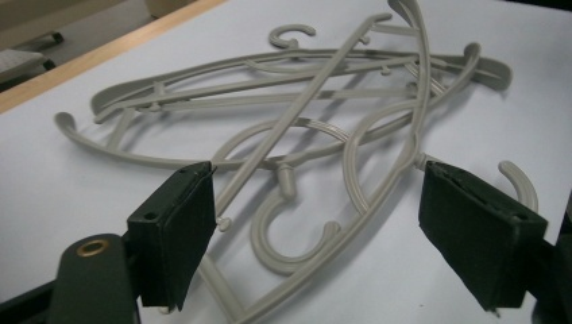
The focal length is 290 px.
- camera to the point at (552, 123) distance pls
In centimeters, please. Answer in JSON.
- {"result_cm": 26.2}
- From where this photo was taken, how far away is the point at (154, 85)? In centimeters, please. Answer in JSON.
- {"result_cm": 31.8}
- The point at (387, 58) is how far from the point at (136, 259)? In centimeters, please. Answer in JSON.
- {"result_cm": 32.9}
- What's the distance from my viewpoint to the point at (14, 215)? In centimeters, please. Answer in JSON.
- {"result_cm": 23.9}
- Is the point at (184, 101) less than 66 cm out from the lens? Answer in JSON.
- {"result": true}
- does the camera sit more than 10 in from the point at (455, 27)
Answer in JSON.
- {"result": true}
